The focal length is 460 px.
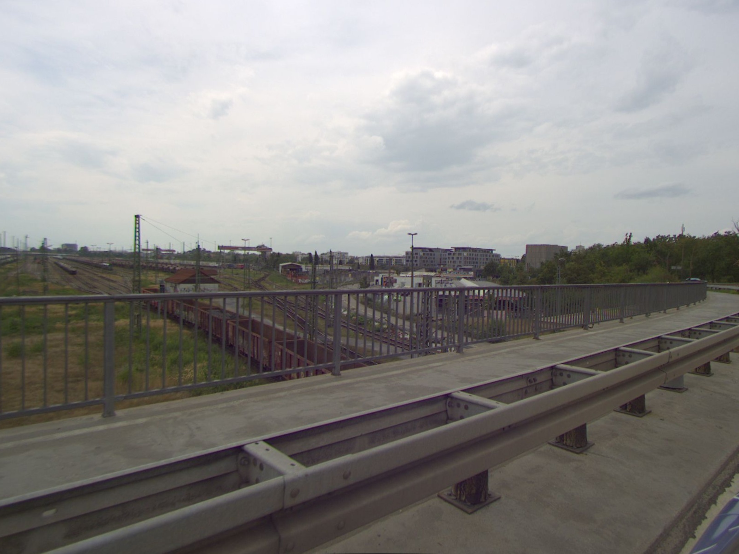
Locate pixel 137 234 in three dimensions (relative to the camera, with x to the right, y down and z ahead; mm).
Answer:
(-26467, -4674, 53123)

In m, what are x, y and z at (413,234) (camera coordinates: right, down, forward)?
(4.31, -3.95, 44.00)

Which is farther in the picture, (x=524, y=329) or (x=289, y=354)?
(x=289, y=354)

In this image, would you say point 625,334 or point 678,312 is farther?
point 678,312

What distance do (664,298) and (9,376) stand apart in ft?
150

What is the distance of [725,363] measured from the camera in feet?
22.3

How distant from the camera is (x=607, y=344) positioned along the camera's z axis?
26.7ft

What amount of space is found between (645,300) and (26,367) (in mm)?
47439

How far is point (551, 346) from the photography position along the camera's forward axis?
25.1 feet

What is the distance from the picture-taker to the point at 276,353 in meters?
37.5

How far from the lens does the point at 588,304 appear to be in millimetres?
10054

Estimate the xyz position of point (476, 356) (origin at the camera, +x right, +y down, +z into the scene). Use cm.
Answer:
(1140, 811, 4843)

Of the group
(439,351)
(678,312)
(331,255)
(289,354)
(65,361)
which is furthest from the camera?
(331,255)

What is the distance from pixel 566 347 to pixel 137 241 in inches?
2151

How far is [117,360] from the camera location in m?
43.9

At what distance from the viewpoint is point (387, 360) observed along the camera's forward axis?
46.6m

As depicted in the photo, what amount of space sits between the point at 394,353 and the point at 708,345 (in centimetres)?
4568

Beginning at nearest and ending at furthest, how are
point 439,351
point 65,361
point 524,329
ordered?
point 524,329
point 65,361
point 439,351

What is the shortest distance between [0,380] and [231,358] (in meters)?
18.0

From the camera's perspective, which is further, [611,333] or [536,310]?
[611,333]

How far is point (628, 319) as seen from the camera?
11.0 metres

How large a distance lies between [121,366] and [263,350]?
13.1 m

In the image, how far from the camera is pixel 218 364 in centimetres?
3897
